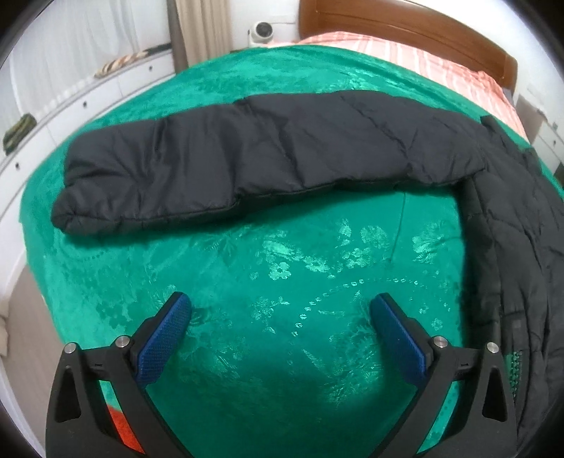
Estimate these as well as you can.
Depth reading at the green bedspread seen at (282,282)? Answer in inches. Roughly is fine.
4 in or so.
Are the camera and the spot at pixel (194,129) separated by more than 12 in?
No
I'm trying to tell which is farther from the camera, the spot at pixel (373,337) or the spot at pixel (128,95).
The spot at pixel (128,95) is further away.
Checking: how far is the spot at pixel (442,114) from my camera right now? Answer in inches. Roughly is fine.
Somewhere near 7 in.
Who is nearer to the camera, the spot at pixel (390,119) or the spot at pixel (466,243)?
The spot at pixel (466,243) is nearer.
Find the distance between the spot at pixel (324,352) and the camera. Answer in inches. Roughly is fine.
3 in, roughly.
